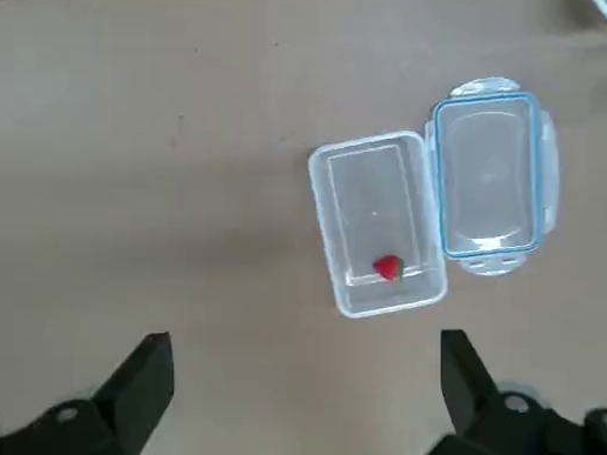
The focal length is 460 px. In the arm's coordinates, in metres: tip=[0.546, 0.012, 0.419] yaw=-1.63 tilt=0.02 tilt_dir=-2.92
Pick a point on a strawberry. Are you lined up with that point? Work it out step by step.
Strawberry: pixel (391, 268)
Spot straight below the gripper: (327, 172)
Error right in the picture ≈ 0.078 m
Error up in the picture ≈ -0.120 m
Picture right, in the arm's axes = (cos(yaw), sin(yaw)) = (cos(-1.63), sin(-1.63)) = (-0.059, -0.998)
Picture up, in the arm's axes = (-sin(yaw), cos(yaw)) = (0.998, -0.059)
Move = error right × picture right + error up × picture up = 0.078 × (-0.059, -0.998) + (-0.120) × (0.998, -0.059) = (-0.124, -0.071) m
New position = tip + move = (0.546, 0.012) + (-0.124, -0.071) = (0.422, -0.059) m
Distance to move = √((-0.124)² + (-0.071)²) = 0.143 m
Lined up (within 0.02 m)? 0.143 ≥ 0.02, so no
